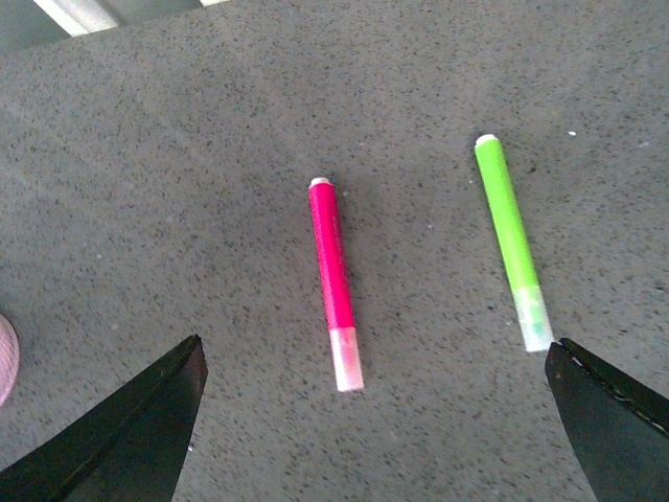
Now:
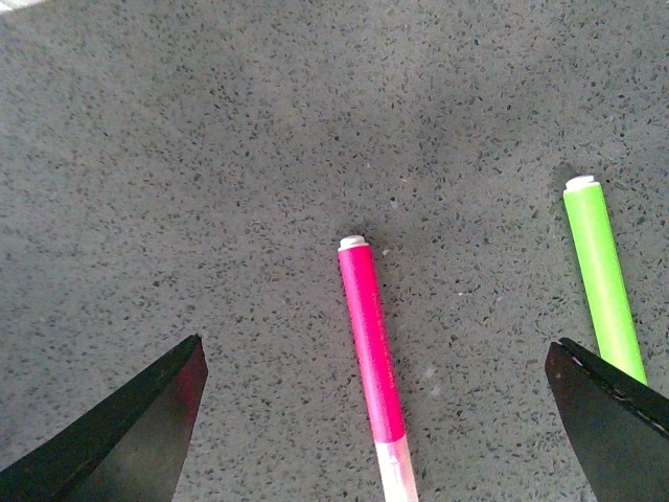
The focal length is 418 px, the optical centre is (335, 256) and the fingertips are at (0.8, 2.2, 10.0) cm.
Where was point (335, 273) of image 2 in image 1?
[307, 209]
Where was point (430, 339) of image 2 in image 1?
[376, 257]
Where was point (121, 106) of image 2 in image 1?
[159, 95]
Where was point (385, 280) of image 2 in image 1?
[344, 214]
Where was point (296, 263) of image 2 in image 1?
[278, 202]
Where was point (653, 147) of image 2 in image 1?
[539, 121]
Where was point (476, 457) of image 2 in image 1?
[410, 349]
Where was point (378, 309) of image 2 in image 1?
[337, 230]
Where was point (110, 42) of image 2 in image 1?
[155, 53]
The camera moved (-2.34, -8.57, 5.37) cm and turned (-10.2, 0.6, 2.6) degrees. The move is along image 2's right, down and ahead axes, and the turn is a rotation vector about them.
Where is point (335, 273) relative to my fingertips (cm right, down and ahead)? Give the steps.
Same point in image 1: (307, 209)
Lens distortion: small
Corrected for the turn = (307, 209) rotated by (10.2, -0.6, -2.6) degrees = (298, 133)
Disparity in y = 133 - 273 = -140 px
Pixels from centre = 133 - 256 = -123 px
Depth = (focal length · move down - pixels from centre · move ahead) / disparity = (418 · (-8.57) - (-123) · 5.37) / (-140) = (-3582.26 - (-660.51)) / (-140) = -2921.75 / (-140) = 20.9 cm
Right of the camera = (x - centre x) · depth / focal length = (335 - 335) · 20.9 / 418 = 0.0 cm
Down from the camera = (y - centre y) · depth / focal length = (273 - 256) · 20.9 / 418 = 0.8 cm
From the fingertips = (right, down, depth) - fingertips = (0.0, 0.8, 20.9) - (0.8, 2.2, 10.0) = (-0.8, -1.4, 10.9) cm
If I closed now, would that point be between the fingertips? no
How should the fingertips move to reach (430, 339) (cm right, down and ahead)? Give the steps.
Same point in image 1: (376, 257)
Lens distortion: small
Corrected for the turn = (376, 257) rotated by (10.2, -0.6, -2.6) degrees = (370, 180)
Disparity in y = 180 - 339 = -159 px
Pixels from centre = 180 - 256 = -76 px
Depth = (focal length · move down - pixels from centre · move ahead) / disparity = (418 · (-8.57) - (-76) · 5.37) / (-159) = (-3582.26 - (-408.12)) / (-159) = -3174.14 / (-159) = 20.0 cm
Right of the camera = (x - centre x) · depth / focal length = (430 - 335) · 20.0 / 418 = 4.5 cm
Down from the camera = (y - centre y) · depth / focal length = (339 - 256) · 20.0 / 418 = 4.0 cm
From the fingertips = (right, down, depth) - fingertips = (4.5, 4.0, 20.0) - (0.8, 2.2, 10.0) = (3.7, 1.8, 10.0) cm
If I closed now, would that point be between the fingertips? no
